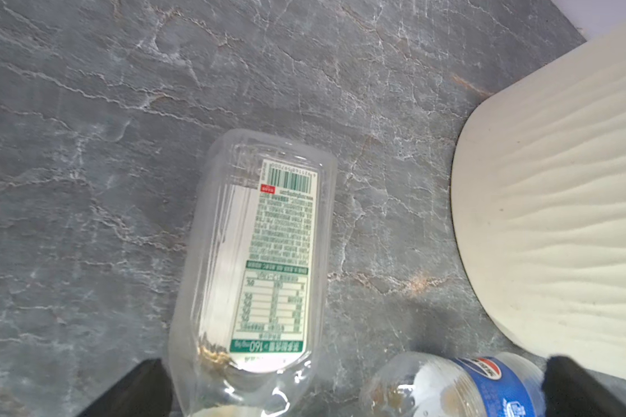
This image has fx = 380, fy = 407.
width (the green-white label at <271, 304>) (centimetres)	2.7
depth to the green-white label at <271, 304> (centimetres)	15.1
